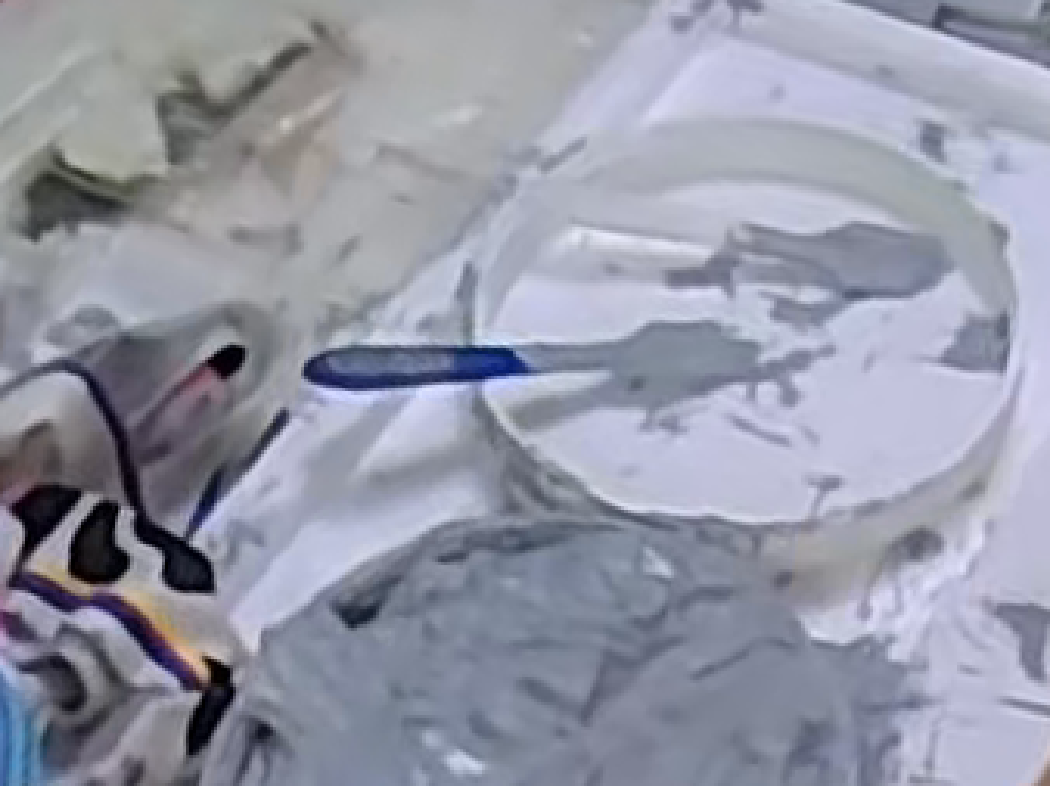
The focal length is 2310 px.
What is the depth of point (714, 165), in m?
0.417
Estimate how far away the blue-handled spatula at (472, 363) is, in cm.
41.5
